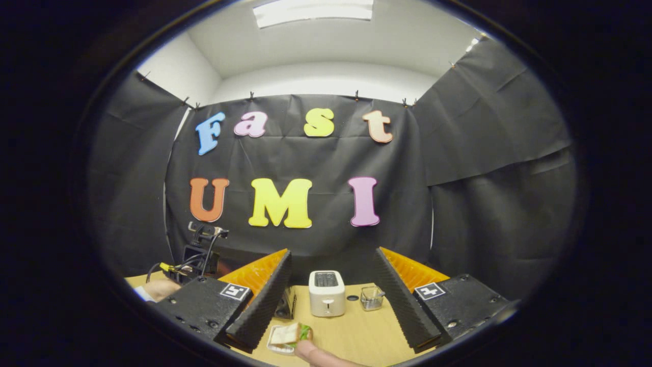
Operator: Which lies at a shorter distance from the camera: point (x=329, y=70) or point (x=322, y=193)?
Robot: point (x=322, y=193)
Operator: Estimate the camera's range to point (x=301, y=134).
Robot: 96.8 cm
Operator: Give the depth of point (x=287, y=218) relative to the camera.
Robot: 87.5 cm
